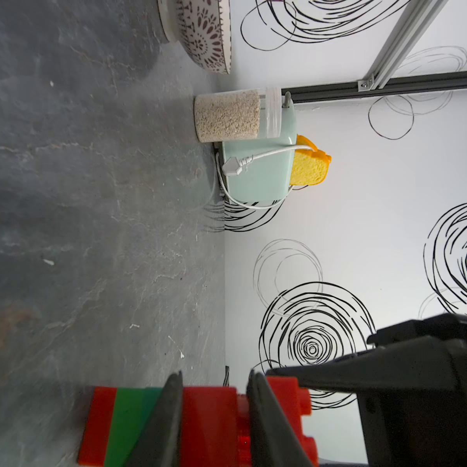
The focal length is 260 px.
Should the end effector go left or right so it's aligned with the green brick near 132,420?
left

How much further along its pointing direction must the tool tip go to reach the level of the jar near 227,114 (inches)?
13.3 in

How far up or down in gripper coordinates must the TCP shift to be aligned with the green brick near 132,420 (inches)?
1.4 in down

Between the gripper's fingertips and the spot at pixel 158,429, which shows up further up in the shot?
the gripper's fingertips

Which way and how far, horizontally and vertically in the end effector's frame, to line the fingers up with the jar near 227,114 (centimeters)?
1.9 cm right, then 6.5 cm up

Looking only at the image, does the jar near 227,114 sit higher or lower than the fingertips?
higher

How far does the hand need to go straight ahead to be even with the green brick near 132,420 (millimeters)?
8 mm

